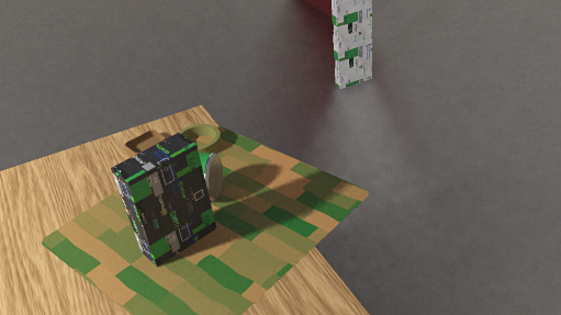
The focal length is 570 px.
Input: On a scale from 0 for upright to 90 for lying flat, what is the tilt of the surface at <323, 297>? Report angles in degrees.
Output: 90
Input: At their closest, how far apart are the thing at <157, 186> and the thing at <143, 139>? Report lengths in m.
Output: 0.233
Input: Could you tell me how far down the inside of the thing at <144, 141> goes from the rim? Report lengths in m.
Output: 0.015
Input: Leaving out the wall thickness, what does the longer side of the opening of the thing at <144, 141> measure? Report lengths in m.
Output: 0.069
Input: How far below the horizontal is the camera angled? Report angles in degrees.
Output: 36
